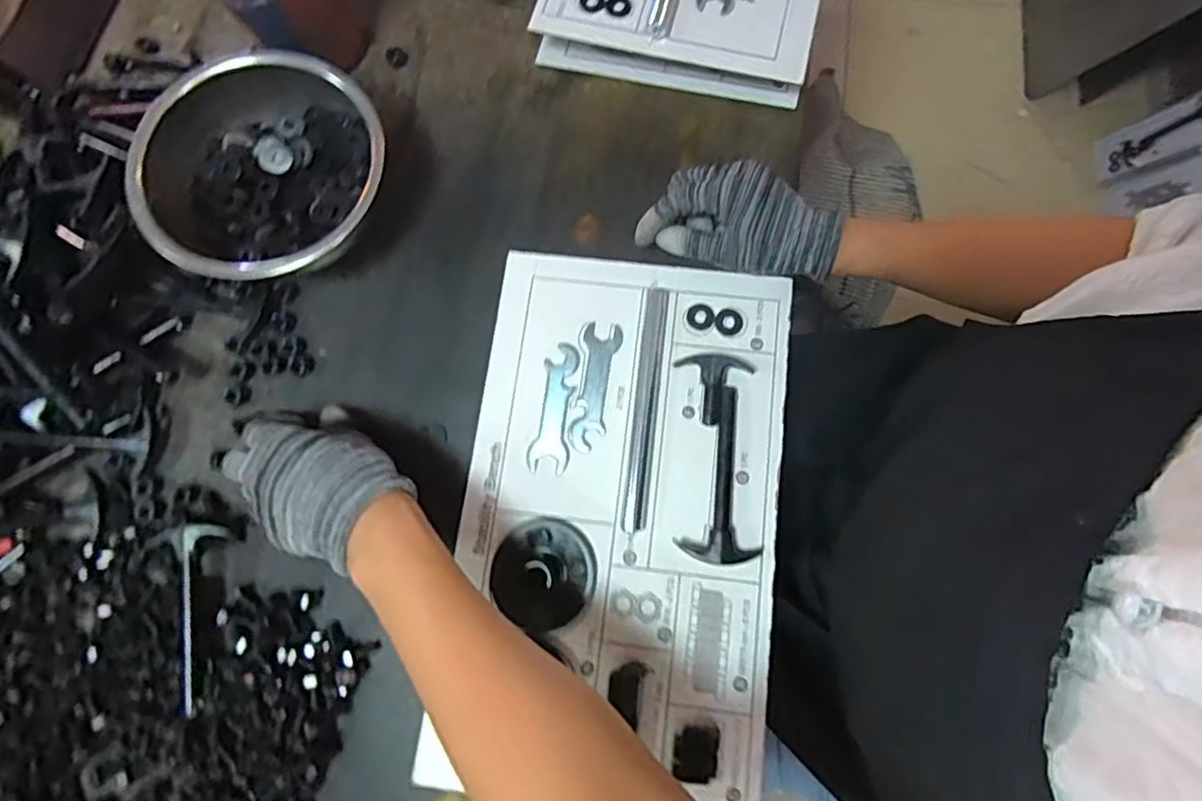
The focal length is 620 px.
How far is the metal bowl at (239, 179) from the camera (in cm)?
47.5
